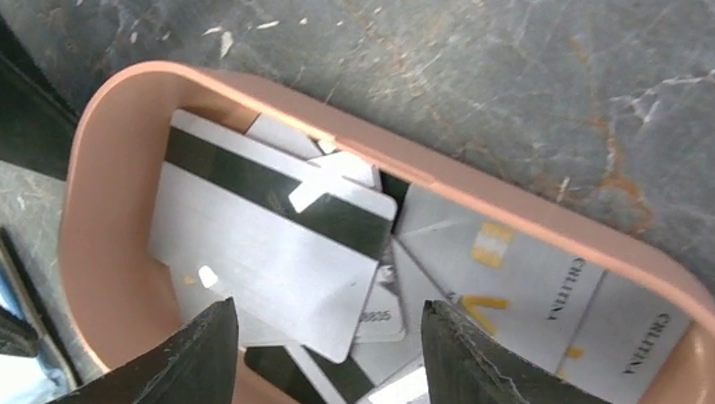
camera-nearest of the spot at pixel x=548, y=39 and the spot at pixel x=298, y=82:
The spot at pixel x=548, y=39.
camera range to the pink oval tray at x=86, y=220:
0.181 metres.
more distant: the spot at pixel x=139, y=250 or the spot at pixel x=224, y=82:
The spot at pixel x=139, y=250.
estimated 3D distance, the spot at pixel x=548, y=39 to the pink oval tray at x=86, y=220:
0.147 metres.
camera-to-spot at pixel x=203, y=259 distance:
0.193 metres.
